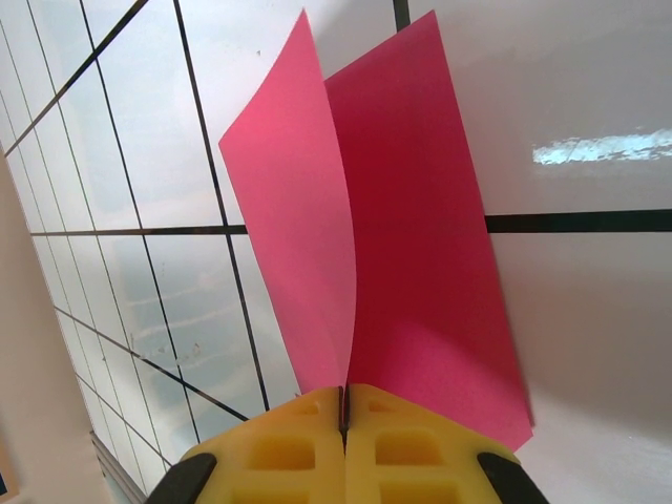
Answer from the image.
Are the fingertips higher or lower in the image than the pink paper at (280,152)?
Lower.
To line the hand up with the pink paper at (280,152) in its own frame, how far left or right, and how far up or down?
Left: 20 millimetres, up: 42 millimetres.
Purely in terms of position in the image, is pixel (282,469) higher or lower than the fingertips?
Lower.
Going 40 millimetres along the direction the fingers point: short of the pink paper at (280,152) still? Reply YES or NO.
YES.
